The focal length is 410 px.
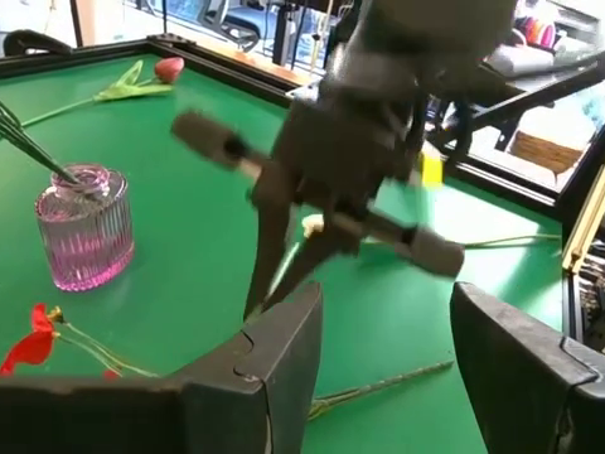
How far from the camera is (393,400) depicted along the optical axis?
28.4 centimetres

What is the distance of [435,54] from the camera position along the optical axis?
171mm

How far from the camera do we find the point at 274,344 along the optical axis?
0.232 ft

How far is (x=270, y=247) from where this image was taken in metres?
0.238

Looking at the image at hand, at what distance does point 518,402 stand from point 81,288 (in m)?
0.322

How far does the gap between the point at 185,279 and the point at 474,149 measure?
0.514m

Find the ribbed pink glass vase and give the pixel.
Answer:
(87, 227)

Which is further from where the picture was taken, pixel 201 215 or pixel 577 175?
pixel 577 175

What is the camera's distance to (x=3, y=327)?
0.282 meters

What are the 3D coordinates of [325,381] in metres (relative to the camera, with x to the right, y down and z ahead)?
(0.017, 0.109, 0.288)

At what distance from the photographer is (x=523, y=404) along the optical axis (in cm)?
6.1

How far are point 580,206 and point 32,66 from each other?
781 mm

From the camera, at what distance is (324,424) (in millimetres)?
262

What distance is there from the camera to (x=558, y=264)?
1.522 feet

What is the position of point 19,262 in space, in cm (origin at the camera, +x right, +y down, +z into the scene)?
(-21.3, 2.7, 32.6)

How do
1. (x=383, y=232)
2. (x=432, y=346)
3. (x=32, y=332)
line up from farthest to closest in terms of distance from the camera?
(x=432, y=346)
(x=32, y=332)
(x=383, y=232)

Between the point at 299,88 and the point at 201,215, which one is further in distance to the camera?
the point at 299,88

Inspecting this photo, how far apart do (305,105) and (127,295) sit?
0.207 metres
